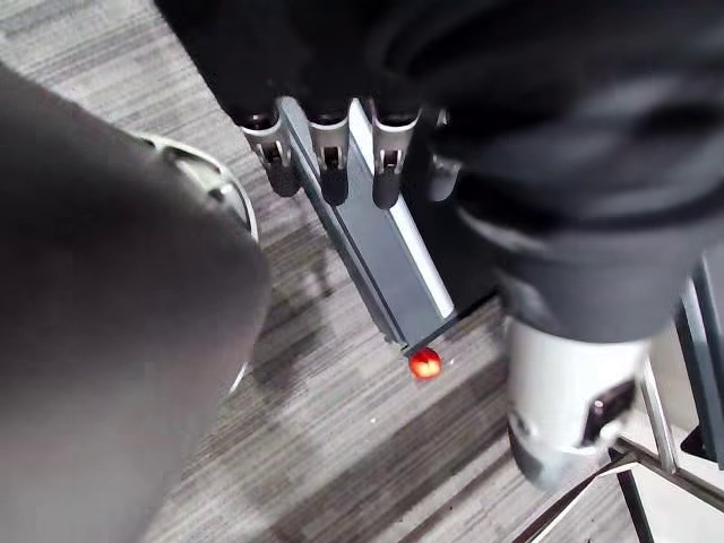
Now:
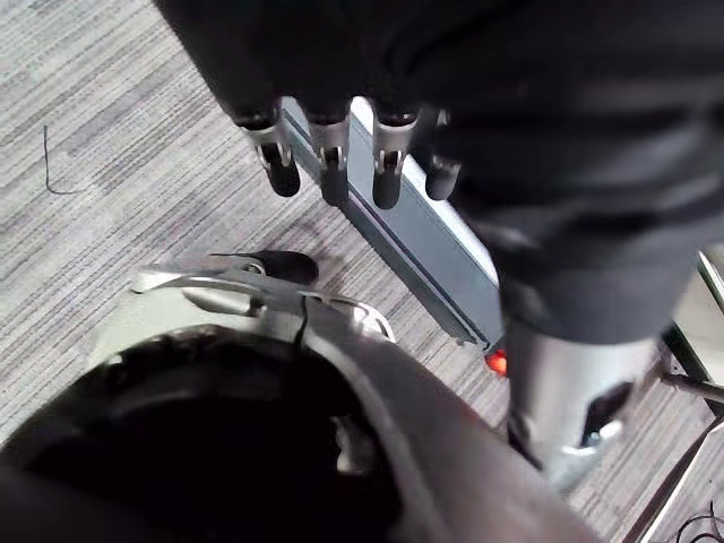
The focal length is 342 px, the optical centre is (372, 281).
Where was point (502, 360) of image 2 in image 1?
[424, 363]
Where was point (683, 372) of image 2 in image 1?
hidden
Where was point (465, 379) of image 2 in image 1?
[384, 376]
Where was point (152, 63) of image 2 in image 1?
out of view
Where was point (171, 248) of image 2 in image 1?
hidden
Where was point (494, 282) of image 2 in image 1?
[427, 285]
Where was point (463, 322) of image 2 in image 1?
[387, 318]
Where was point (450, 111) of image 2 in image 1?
on the gripper
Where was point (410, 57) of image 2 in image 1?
on the gripper
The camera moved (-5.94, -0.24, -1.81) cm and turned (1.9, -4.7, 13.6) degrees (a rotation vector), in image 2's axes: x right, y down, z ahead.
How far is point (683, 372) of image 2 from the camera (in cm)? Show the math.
In image 1: hidden, so can't triangulate
Depth by eye ≈ 77.2 cm
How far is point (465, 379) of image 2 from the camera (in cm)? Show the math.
In image 1: (384, 376)
Lens distortion: small
Corrected for the turn = (384, 376) rotated by (-1.9, 4.7, -13.6) degrees = (436, 380)
Shift in x = 436 - 465 = -29 px
Pixels from centre = 436 - 372 = 64 px
Depth = (focal length × move right - pixels from centre × move ahead) / shift = (342 × (-5.94) - 64 × (-1.81)) / (-29) = (-2031.48 - (-115.84)) / (-29) = -1915.64 / (-29) = 66.1 cm
